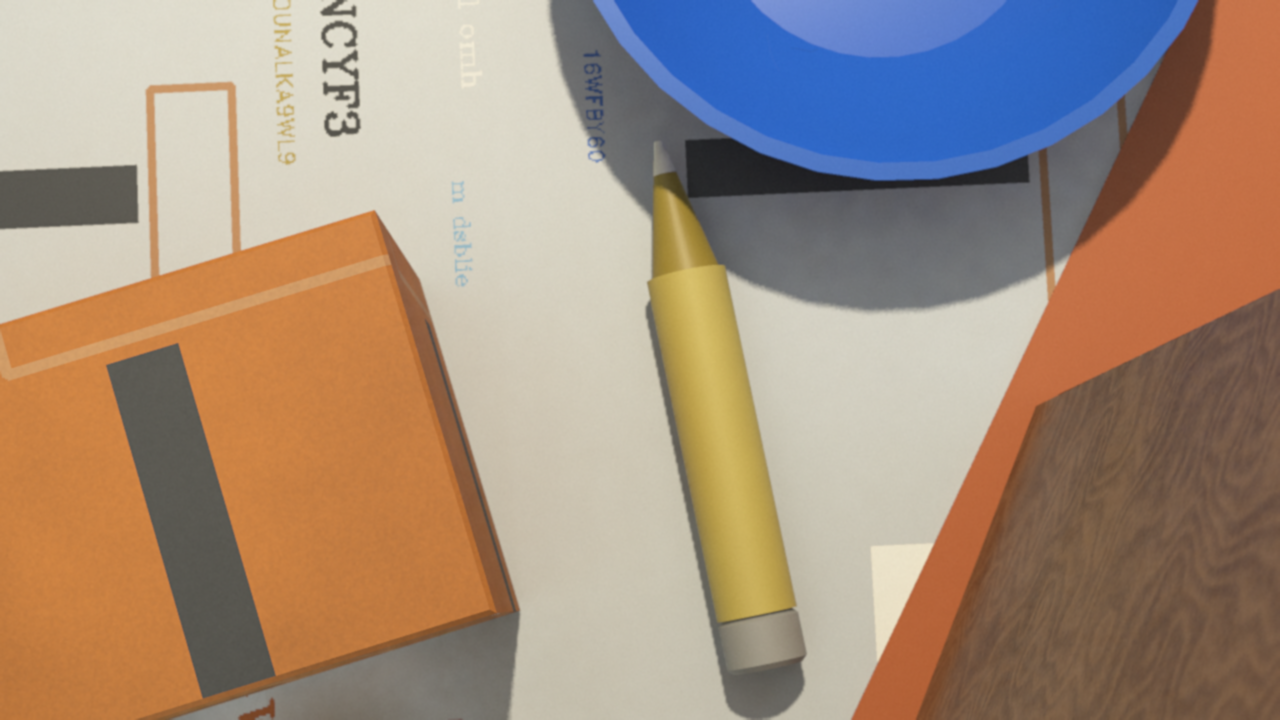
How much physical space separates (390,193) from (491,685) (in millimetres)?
91

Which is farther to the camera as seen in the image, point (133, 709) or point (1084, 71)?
point (1084, 71)

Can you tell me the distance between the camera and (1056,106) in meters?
0.42

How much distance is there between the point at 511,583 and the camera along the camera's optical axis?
0.44 meters

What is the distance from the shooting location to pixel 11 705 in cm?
35.9

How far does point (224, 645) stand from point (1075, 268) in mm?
175

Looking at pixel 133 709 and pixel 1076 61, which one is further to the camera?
pixel 1076 61

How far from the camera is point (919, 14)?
44.9 cm

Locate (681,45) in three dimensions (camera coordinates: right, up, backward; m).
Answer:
(0.007, 0.055, -0.432)

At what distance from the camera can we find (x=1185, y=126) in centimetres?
45.0

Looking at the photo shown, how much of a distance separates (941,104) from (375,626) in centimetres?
14.8

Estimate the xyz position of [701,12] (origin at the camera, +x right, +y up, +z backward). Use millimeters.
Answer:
(11, 62, -442)

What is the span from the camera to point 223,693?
0.36 m

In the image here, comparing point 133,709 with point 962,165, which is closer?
point 133,709

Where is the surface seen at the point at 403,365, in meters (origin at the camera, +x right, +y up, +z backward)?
(-0.035, -0.001, -0.364)

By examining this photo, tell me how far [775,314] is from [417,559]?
0.362ft

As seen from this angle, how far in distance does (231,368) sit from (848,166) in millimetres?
115

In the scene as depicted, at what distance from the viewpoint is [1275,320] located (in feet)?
0.90

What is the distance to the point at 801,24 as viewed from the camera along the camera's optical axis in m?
0.45

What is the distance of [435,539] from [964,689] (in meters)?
0.09

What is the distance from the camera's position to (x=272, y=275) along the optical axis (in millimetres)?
365

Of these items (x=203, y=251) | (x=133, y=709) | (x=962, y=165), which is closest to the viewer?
(x=133, y=709)

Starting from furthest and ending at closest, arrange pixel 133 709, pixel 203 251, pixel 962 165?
pixel 203 251
pixel 962 165
pixel 133 709
